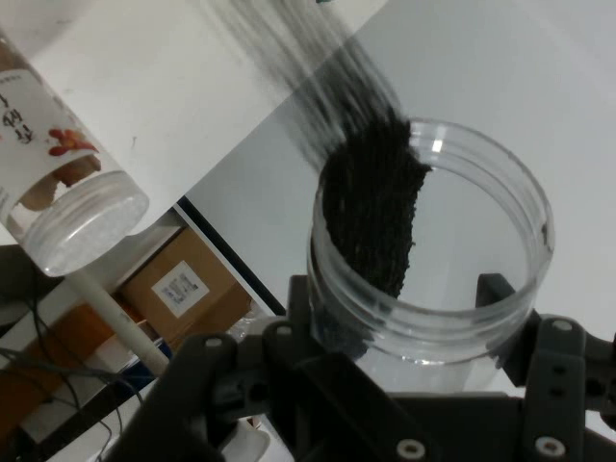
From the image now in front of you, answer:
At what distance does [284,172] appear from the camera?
114.5cm

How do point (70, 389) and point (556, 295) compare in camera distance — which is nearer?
point (556, 295)

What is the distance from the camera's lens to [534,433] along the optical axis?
9.9 cm

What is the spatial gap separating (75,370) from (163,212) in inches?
23.60

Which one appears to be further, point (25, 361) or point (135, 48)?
point (25, 361)

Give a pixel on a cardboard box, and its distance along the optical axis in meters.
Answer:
(183, 285), 1.384 meters

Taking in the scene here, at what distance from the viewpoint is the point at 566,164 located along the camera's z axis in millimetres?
1014

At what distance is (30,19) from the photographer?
0.33 metres

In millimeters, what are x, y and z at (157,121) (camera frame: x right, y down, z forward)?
(-145, -104, 558)

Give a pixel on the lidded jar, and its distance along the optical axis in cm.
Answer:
(66, 207), 27.9 cm

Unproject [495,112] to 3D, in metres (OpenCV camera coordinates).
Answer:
(0.326, -0.207, 1.026)

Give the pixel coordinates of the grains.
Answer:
(374, 220)

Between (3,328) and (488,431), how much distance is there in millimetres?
1480

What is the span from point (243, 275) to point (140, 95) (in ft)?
1.65

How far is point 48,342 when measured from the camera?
4.069 ft

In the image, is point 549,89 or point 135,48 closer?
point 135,48

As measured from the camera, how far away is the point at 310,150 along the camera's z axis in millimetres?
1123

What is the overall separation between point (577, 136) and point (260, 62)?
2.084ft

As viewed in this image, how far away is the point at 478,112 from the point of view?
3.384 ft

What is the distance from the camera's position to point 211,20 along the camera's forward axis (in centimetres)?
47.6
